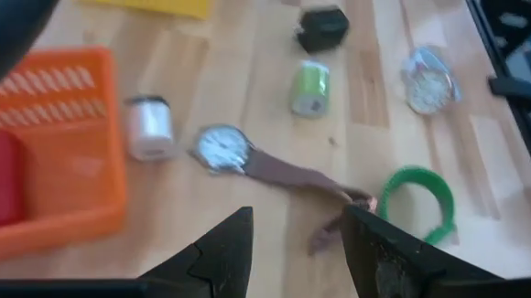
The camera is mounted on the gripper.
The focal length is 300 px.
If this picture were rotated 180 degrees, would the watch at <226, 152> end up to the left or right of the red block at <2, 209>?
Answer:
left
Measuring the watch at <226, 152>'s sideways offset from the gripper along the camera's right-to-left axis, is it positive or negative?
Answer:
positive
If the camera swivels sideways, in which direction, right or left, is the red block at <2, 209> lost before it is ever centred?
Answer:
right
